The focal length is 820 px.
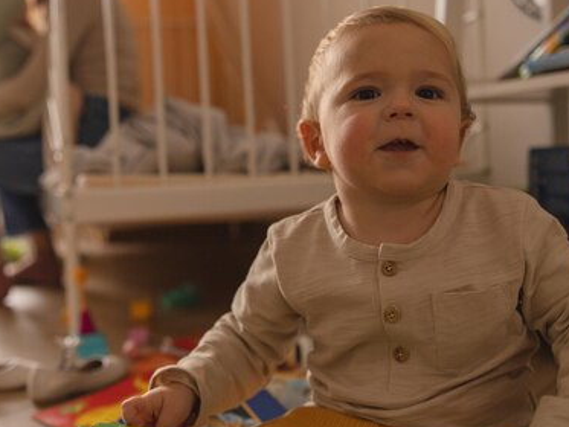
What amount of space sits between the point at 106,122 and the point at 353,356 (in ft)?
3.83

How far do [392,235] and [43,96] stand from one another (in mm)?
1551

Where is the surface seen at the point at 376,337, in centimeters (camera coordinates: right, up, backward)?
(8, -11, -75)

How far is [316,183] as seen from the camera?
1631 mm

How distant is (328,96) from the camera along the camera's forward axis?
2.47 feet

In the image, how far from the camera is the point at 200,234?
3079 millimetres

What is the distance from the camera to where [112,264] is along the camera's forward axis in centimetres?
261

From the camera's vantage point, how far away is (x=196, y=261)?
8.45ft

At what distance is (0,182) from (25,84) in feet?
0.94

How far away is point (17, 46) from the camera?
84.5 inches

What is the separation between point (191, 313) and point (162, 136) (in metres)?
0.49

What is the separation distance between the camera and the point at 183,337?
1.57m

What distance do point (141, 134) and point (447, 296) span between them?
101cm

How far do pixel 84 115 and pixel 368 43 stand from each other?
1.19 meters

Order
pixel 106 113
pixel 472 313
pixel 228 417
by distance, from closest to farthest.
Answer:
pixel 472 313, pixel 228 417, pixel 106 113

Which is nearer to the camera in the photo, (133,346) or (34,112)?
(133,346)

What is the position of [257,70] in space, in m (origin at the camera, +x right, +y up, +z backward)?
(-0.08, 0.42, -2.39)

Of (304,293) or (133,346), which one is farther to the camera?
(133,346)

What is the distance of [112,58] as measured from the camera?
144cm

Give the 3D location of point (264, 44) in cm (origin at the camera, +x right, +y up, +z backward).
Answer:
(-6, 49, -239)

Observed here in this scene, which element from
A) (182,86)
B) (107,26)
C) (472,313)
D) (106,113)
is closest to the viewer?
(472,313)

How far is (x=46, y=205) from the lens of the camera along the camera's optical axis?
7.68 ft

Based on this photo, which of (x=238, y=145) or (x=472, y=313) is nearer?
(x=472, y=313)
